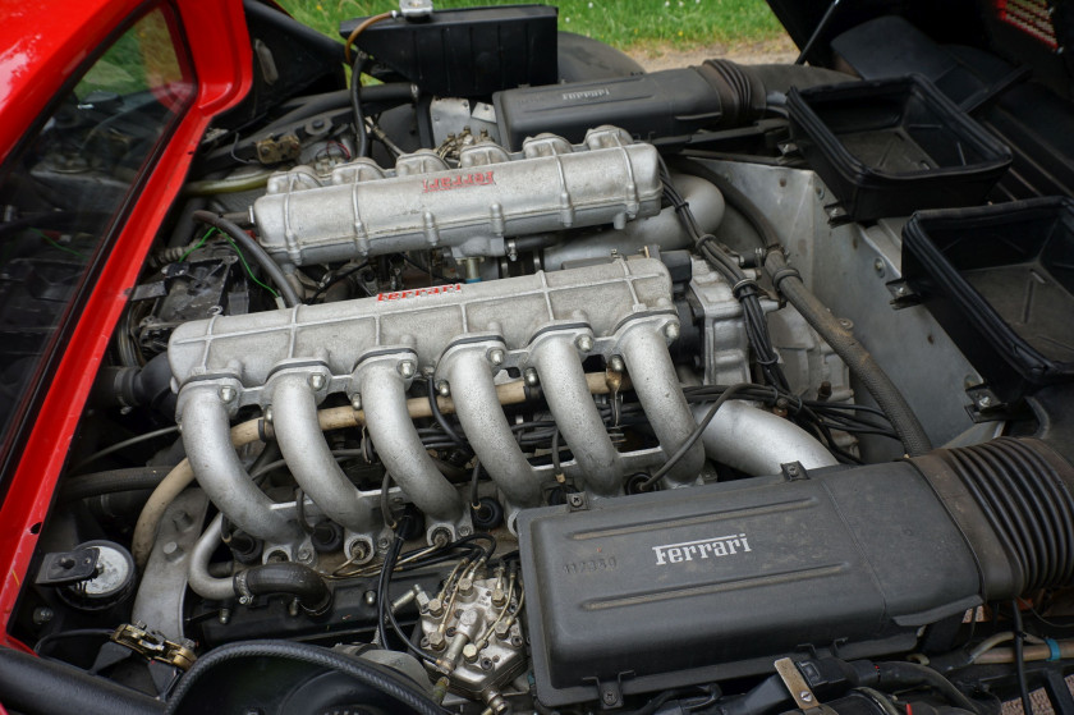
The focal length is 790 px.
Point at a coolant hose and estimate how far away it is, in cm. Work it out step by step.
Pixel: (326, 422)
Endpoints: (146, 503), (625, 380)
Size in pixels = √((625 - 146)² + (503 - 380)²) = 495 px
Actual size ≈ 54.1 cm
Distance = focal length · actual size / size in pixels = 790 · 54.1 / 495 = 86.3 cm
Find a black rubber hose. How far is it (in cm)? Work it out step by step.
Pixel: (822, 317)
Endpoints: (692, 161), (927, 450)
Size in pixels = √((927 - 692)² + (450 - 161)²) = 372 px
Actual size ≈ 43.1 cm
Distance = focal length · actual size / size in pixels = 790 · 43.1 / 372 = 91.5 cm
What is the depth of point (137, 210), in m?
1.051
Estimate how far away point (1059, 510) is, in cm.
68.2
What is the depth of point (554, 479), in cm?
88.3
